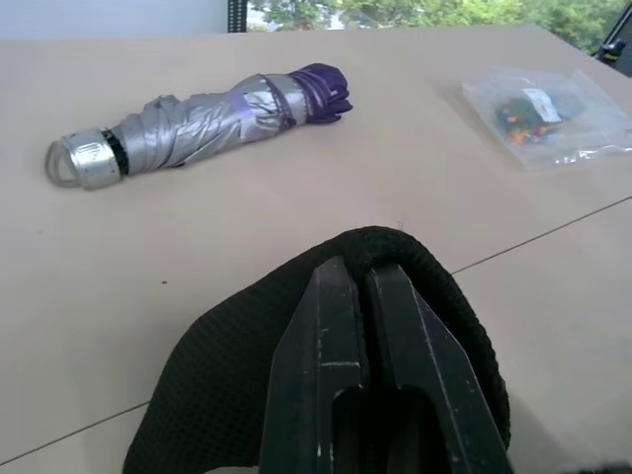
Compute the depth of pixel 583,65 in camera coordinates. Reply in plain English.
From the lens, pixel 583,65 is about 54.5 cm away.
Compute the depth of pixel 539,430 in camera coordinates. Reply in plain English.
From the lens, pixel 539,430 is about 19.7 cm away.
Compute the depth of pixel 567,151 in camera coordinates. Reply in plain English.
From the lens, pixel 567,151 is about 38.5 cm away.
Compute the depth of pixel 288,159 in camera coordinates. Reply in plain English.
From the lens, pixel 288,159 is about 30.3 cm away.
Compute the depth of pixel 414,207 in camera coordinates. Reply in plain English.
From the lens, pixel 414,207 is about 29.3 cm away.
Compute the depth of pixel 23,291 in camera coordinates. Reply in plain English.
From the lens, pixel 23,291 is about 19.4 cm away.
